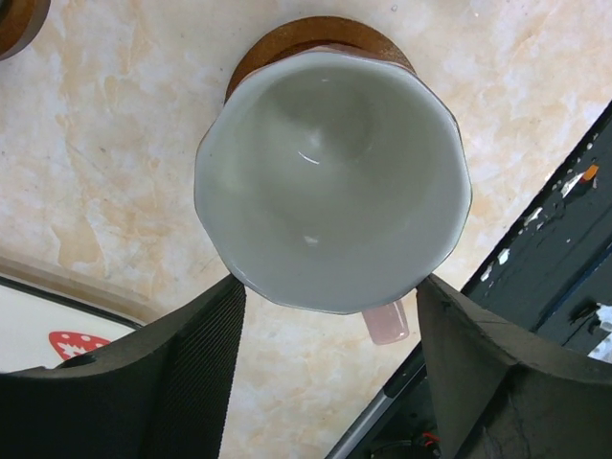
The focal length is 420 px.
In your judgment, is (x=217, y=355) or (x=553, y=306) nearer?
(x=217, y=355)

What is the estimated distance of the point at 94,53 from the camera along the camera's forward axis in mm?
220

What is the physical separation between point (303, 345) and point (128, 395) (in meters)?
0.252

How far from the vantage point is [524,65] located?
21.6 cm

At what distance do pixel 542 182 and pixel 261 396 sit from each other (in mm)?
257

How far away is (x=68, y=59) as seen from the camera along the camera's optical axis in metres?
0.222

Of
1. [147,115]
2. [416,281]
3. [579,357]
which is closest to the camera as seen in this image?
[579,357]

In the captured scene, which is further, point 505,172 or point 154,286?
point 154,286

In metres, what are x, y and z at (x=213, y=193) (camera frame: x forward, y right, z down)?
(0.123, -0.027, -0.011)

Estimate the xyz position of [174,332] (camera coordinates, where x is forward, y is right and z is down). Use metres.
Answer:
(0.092, -0.029, 0.022)

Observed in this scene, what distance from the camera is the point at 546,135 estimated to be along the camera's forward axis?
23.2cm

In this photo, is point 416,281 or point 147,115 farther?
point 147,115

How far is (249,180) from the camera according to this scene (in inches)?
5.81

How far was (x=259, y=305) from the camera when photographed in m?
0.291

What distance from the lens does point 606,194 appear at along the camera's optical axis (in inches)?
9.64

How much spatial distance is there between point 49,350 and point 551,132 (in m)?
0.366

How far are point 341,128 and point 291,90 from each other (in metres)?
0.031

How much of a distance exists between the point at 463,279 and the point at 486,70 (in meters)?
0.135

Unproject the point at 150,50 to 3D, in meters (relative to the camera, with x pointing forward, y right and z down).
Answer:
(0.219, -0.080, -0.093)

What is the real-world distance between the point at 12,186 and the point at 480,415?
10.98 inches

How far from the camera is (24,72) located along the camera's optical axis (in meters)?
0.225

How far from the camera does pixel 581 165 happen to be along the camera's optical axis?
0.781 ft

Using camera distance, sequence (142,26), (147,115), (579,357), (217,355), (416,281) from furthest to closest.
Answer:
(147,115), (142,26), (416,281), (217,355), (579,357)
